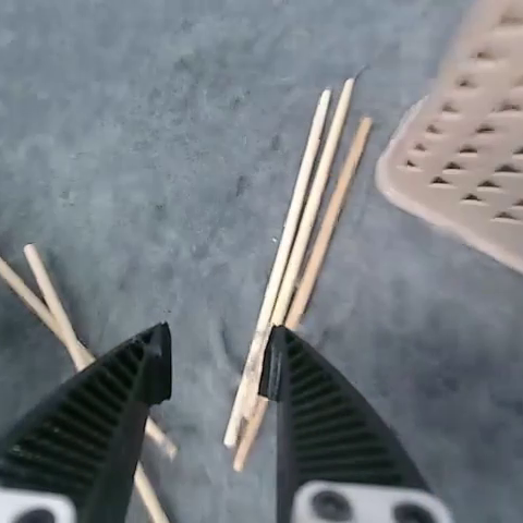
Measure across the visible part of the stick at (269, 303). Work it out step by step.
True size ≈ 20.1 cm
Edge pixels: (229, 447), (329, 89)
Apparent size = √((329 − 229)² + (447 − 89)²) = 372 px
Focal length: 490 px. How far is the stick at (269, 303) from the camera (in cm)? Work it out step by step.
Distance from the camera = focal length × true size / apparent size = 490 × 20.1 / 372 = 26.5 cm
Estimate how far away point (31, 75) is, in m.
0.309
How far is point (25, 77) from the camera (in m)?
0.309
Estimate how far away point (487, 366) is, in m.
0.231
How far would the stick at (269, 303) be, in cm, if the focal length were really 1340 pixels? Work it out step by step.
Distance from the camera = focal length × true size / apparent size = 1340 × 20.1 / 372 = 72.4 cm
